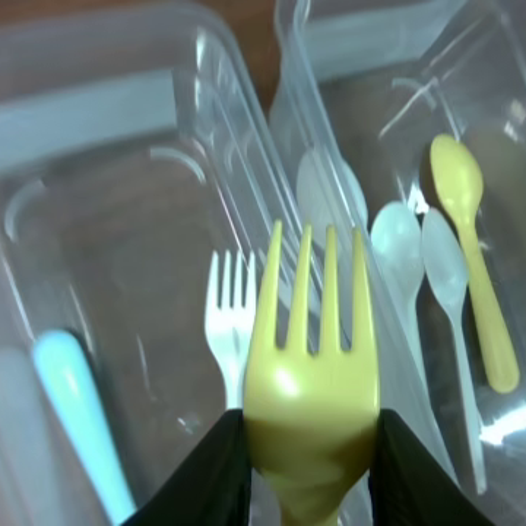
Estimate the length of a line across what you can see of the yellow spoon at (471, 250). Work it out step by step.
True size ≈ 15.9 cm
Opposite edges: (449, 136), (500, 392)
Size in the image = √((500 - 449)² + (392 - 136)²) = 261 px
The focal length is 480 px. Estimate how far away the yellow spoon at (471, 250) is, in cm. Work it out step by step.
Distance from the camera = focal length · true size / size in the image = 480 · 15.9 / 261 = 29.2 cm
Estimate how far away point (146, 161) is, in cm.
25.8
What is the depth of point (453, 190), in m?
0.29
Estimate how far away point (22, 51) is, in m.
0.25
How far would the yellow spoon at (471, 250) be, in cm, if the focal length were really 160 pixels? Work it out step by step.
Distance from the camera = focal length · true size / size in the image = 160 · 15.9 / 261 = 9.7 cm
